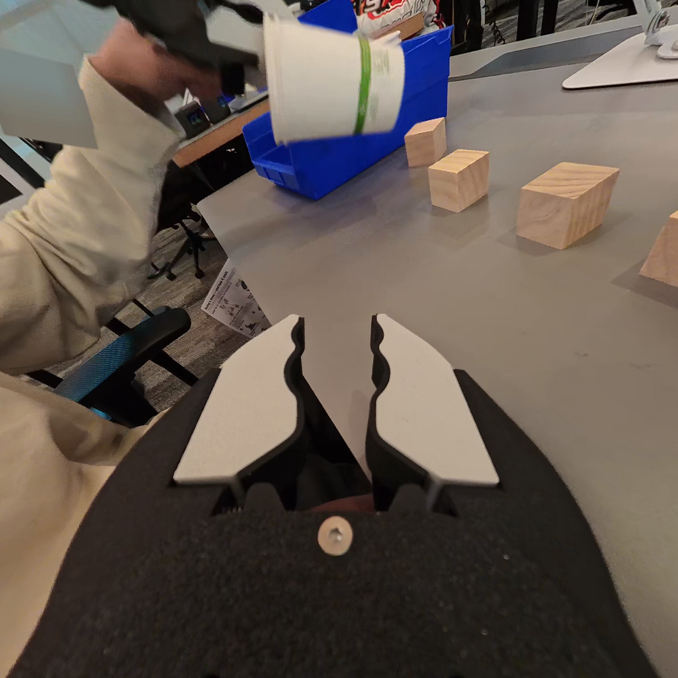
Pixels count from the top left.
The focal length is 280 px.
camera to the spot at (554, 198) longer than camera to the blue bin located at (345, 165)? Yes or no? No.
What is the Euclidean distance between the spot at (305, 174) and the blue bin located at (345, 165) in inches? Approximately 2.6 in.
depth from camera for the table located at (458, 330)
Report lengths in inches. Approximately 7.7 in.
